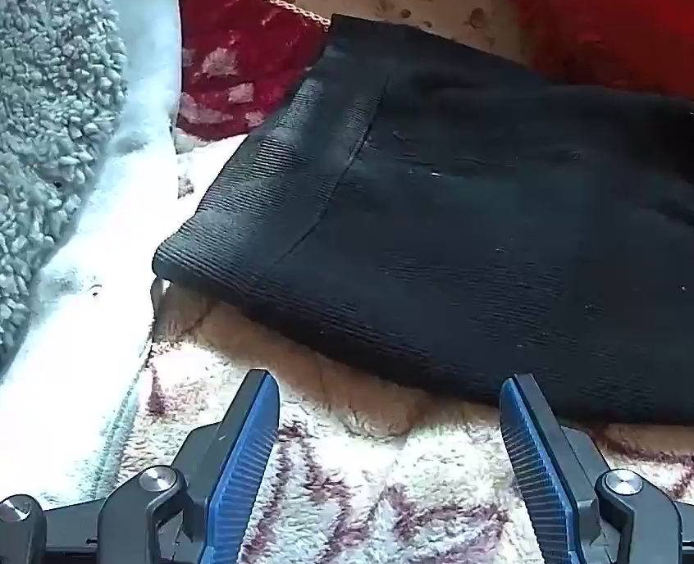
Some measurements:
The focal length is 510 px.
Estimate the true distance between the spot at (687, 259) and the spot at (545, 520).
A: 32.7 cm
B: 17.3 cm

B

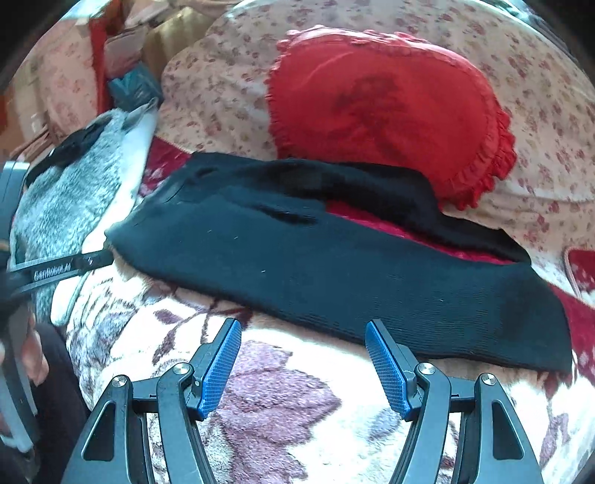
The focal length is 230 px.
Estimate the true distance between the spot at (472, 257) and the spot at (344, 212).
A: 5.0 cm
B: 15.5 cm
C: 8.8 cm

B

